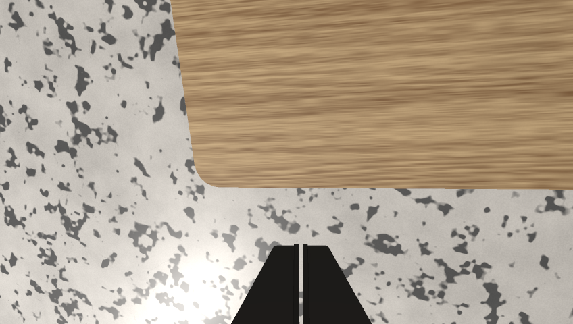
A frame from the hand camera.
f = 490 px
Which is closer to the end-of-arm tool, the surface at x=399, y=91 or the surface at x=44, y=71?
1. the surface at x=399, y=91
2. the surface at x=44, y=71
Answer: 1.
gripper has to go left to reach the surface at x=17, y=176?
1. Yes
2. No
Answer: 1.
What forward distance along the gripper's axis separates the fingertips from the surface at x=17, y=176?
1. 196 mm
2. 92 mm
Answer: 1.
